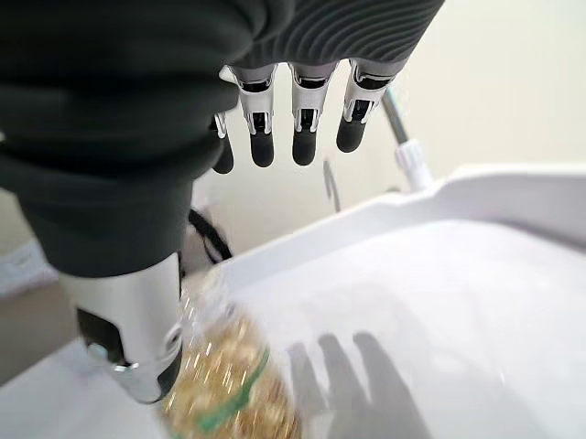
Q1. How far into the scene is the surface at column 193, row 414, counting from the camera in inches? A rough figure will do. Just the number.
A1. 5

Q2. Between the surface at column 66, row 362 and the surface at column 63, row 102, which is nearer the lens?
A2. surface at column 63, row 102

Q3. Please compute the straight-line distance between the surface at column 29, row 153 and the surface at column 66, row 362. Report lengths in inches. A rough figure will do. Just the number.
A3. 18

